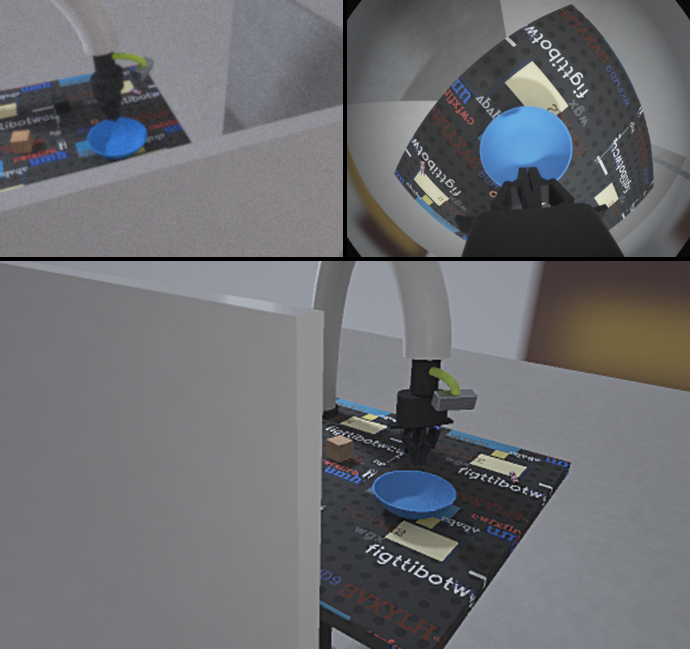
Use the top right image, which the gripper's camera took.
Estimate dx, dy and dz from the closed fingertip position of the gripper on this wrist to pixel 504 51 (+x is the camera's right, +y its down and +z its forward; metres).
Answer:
(-0.035, -0.192, 0.054)

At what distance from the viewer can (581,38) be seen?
0.186 metres

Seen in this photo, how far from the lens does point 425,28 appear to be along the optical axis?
257 mm

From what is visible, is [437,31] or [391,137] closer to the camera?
[437,31]

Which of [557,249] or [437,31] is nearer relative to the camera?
[557,249]

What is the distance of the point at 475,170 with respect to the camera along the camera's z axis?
233 mm

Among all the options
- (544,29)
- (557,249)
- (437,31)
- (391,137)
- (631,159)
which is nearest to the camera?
(557,249)

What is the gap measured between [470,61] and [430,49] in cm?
37.7

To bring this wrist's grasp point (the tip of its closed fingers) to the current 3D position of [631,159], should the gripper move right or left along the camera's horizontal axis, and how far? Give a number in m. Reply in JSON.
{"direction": "right", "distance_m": 0.290}

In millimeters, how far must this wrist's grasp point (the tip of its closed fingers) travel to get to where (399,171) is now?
386

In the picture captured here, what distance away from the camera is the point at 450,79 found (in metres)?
0.734

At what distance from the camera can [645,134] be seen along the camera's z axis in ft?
0.734

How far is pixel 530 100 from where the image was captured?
210 millimetres

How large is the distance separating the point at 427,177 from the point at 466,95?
0.226 metres

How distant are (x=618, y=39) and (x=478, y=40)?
693 millimetres

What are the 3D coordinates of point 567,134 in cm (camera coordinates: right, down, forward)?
(7.5, 0.9, 18.3)

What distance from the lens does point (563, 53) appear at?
194 millimetres

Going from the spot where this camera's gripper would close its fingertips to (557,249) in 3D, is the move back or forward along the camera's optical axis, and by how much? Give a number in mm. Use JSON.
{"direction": "back", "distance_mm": 108}

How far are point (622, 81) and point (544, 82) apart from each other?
0.626 ft

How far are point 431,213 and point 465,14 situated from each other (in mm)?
740

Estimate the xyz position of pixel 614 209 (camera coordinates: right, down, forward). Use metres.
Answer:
(0.314, 0.265, 0.269)

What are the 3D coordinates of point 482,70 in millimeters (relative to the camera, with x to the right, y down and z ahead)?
(-63, -102, 200)

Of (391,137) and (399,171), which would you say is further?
(391,137)

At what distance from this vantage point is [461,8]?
0.289 metres

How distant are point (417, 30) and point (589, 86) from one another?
0.548 metres

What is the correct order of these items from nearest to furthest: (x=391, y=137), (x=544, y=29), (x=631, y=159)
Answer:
(x=544, y=29) < (x=631, y=159) < (x=391, y=137)

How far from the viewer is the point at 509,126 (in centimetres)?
20.8
